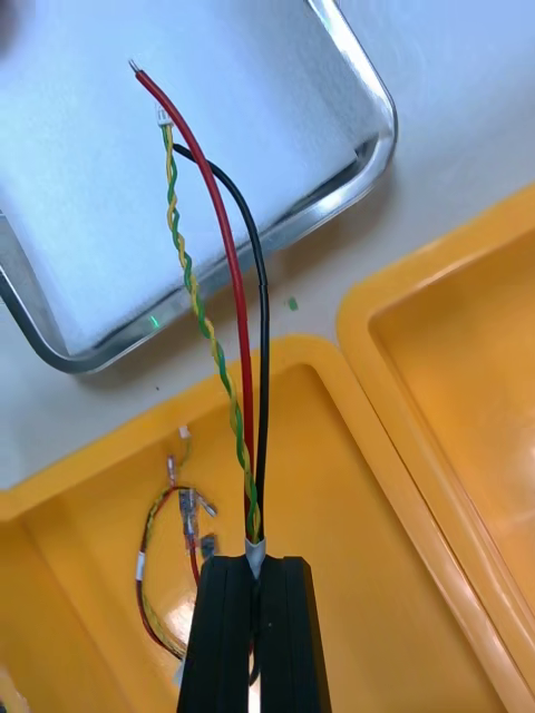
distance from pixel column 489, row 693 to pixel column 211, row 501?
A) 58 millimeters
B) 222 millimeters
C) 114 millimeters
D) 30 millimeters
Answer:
B) 222 millimeters
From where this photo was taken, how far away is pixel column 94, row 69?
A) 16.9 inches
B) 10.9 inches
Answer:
B) 10.9 inches
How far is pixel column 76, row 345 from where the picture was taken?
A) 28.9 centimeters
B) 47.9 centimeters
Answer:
A) 28.9 centimeters
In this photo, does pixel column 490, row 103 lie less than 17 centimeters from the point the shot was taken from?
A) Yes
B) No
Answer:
B) No
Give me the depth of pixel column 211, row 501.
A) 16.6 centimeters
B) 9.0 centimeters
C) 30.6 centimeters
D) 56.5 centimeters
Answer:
C) 30.6 centimeters
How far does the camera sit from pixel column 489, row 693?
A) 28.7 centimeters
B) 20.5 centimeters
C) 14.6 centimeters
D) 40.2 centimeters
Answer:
A) 28.7 centimeters
